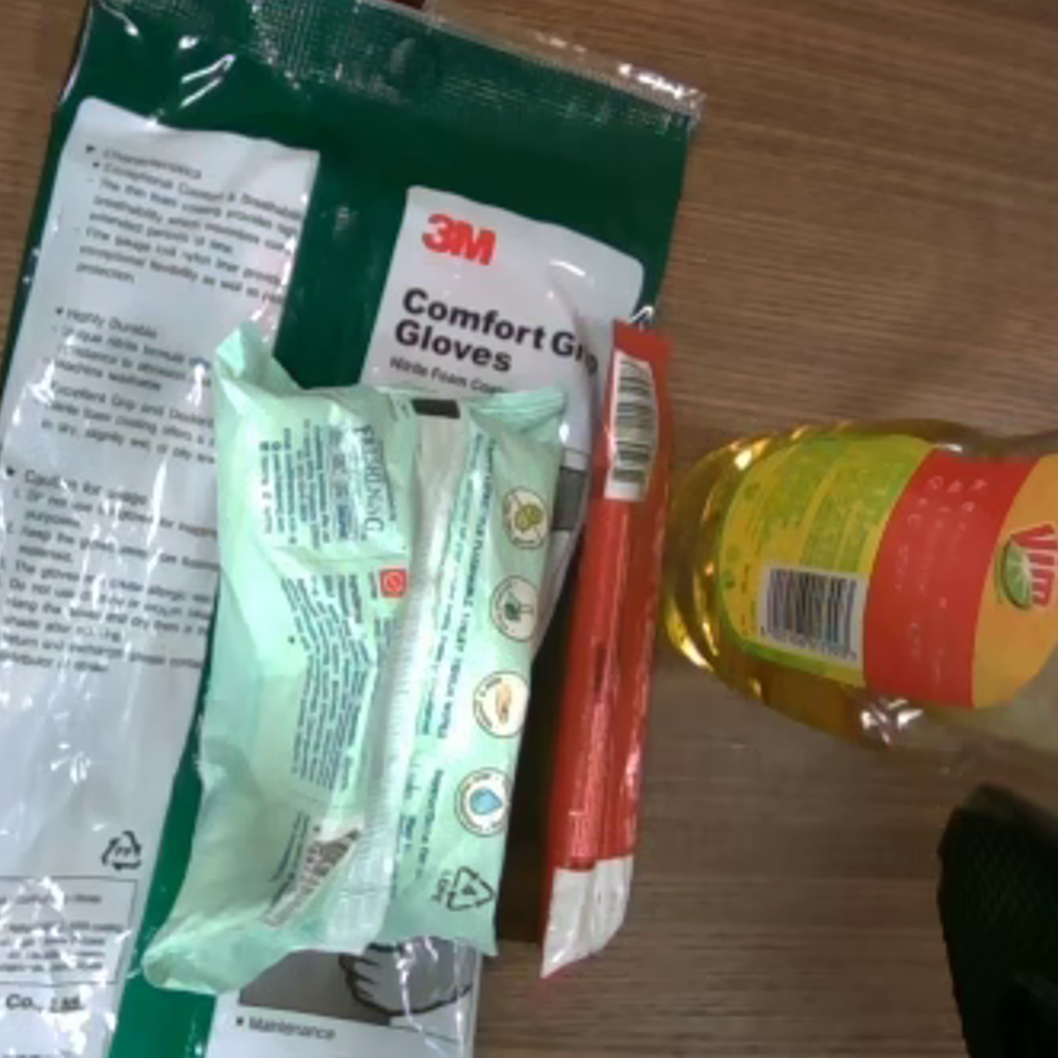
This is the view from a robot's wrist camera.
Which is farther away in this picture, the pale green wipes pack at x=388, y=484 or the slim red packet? slim red packet
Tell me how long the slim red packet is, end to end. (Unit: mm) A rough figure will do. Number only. 142
